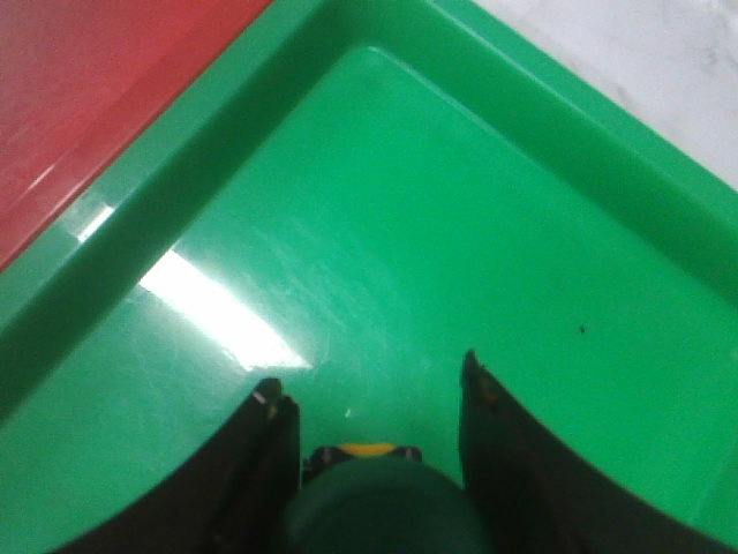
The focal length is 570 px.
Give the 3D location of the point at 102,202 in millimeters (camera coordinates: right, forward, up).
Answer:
(-87, 188, 20)

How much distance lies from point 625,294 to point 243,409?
0.607 ft

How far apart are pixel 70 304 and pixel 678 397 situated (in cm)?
22.8

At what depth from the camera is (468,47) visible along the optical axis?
8.80 inches

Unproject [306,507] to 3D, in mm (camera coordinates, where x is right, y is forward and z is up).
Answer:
(-10, 92, -39)

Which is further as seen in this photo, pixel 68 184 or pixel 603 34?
pixel 603 34

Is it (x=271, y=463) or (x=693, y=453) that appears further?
(x=693, y=453)

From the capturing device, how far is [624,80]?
0.258 m

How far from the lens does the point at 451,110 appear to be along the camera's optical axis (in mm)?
243

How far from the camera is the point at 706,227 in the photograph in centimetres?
21.7

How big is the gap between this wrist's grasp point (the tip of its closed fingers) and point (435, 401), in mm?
100

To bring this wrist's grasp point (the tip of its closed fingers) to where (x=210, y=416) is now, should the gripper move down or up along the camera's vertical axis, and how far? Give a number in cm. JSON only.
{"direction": "down", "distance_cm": 2.2}

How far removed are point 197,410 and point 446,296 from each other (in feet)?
0.333

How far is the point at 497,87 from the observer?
8.96 inches

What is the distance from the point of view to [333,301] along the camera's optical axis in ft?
0.709

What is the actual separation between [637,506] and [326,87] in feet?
0.667

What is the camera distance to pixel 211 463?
0.082 meters

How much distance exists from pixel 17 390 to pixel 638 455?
0.732 feet

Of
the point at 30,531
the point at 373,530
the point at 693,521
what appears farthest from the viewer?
the point at 693,521

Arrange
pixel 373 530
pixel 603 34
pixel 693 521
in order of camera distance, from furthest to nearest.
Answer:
pixel 603 34, pixel 693 521, pixel 373 530

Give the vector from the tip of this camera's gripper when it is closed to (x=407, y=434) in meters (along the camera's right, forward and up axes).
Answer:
(0.012, 0.091, -0.030)

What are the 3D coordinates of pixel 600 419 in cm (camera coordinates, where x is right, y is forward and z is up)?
(9.0, 21.9, -6.0)

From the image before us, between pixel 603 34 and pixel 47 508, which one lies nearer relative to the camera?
pixel 47 508

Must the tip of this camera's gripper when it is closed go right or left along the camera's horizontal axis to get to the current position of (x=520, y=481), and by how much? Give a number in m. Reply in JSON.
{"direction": "right", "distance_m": 0.018}

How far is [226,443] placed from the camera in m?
0.087

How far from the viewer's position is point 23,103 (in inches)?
8.60

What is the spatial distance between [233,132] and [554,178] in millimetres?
133
